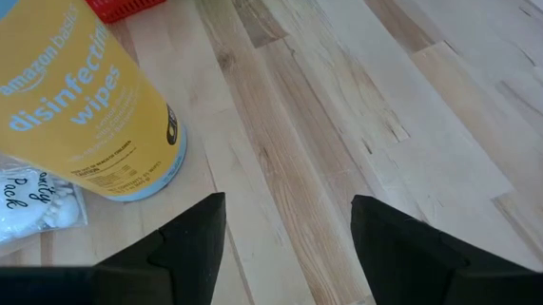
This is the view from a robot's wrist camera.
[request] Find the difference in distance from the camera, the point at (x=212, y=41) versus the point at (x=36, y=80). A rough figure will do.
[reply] Roughly 21 centimeters.
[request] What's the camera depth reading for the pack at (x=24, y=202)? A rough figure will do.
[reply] About 27 centimeters from the camera.
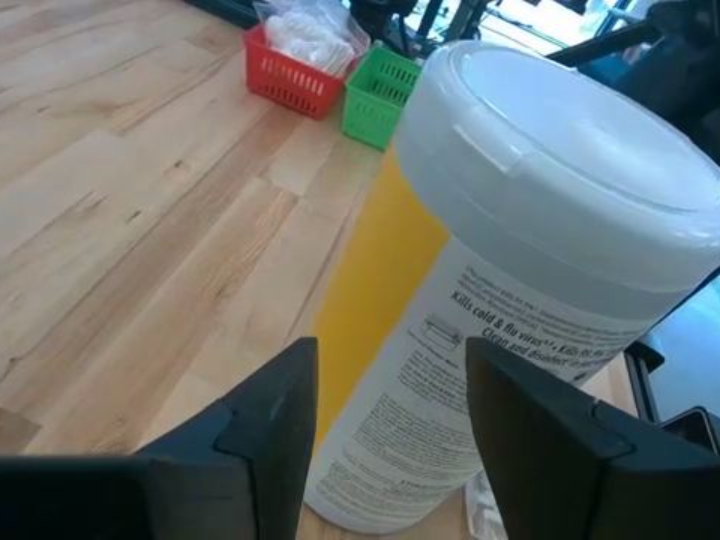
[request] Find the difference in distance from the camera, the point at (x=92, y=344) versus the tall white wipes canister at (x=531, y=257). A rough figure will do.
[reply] Roughly 15 centimeters.
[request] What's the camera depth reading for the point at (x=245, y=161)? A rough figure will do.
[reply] About 44 centimeters from the camera.
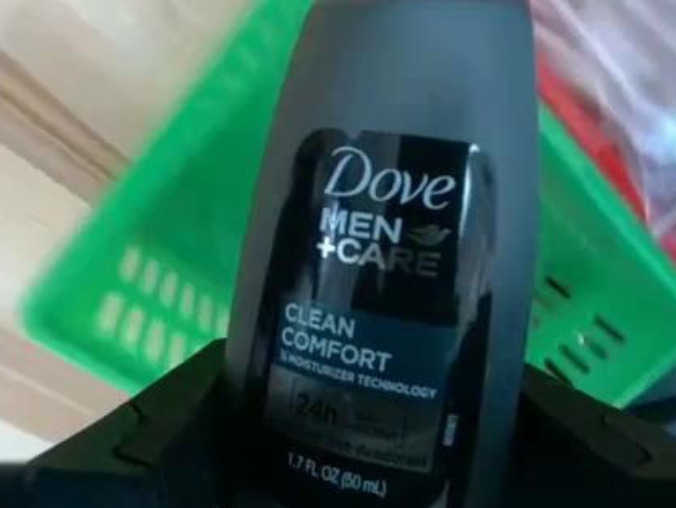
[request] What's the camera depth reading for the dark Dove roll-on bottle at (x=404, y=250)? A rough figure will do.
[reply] About 7 centimeters from the camera.
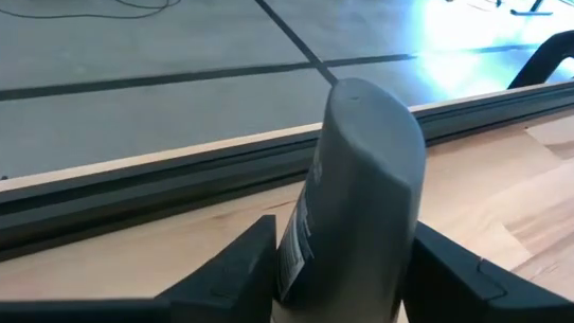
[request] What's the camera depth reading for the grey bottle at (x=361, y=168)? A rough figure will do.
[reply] About 7 centimeters from the camera.
